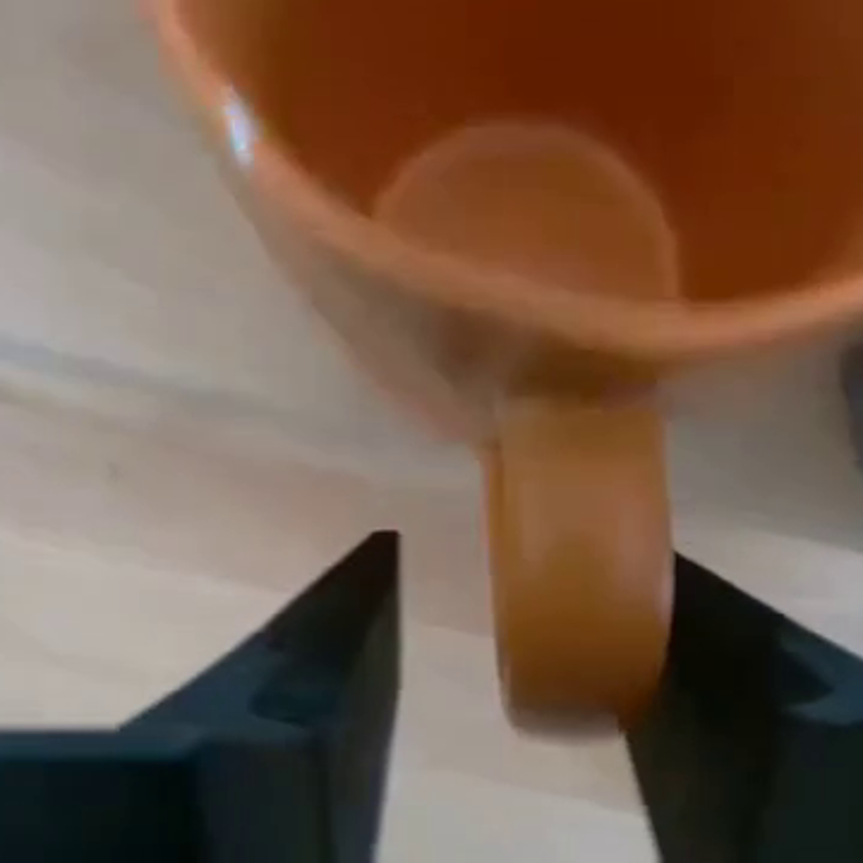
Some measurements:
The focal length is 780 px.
If you swept your eyes down from the top edge of the picture, which of the handle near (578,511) or the amber orange mug would you come to first?
Answer:
The amber orange mug
A vertical line starts at the photo's centre and slides sideways. To cross the amber orange mug before reaching a side edge, which way should it slide, left or right?
Answer:
Right
If the robot grabbed at the view's centre and missed the amber orange mug, on which side of the amber orange mug did that attempt land, left or right?
Answer:
Left
Is the horizontal gap from the handle to the left edge bigger than half the image width?
Answer:
Yes
Suppose a person claims the amber orange mug is farther from the lens than the handle. Is that person right or wrong?
Answer:
Right
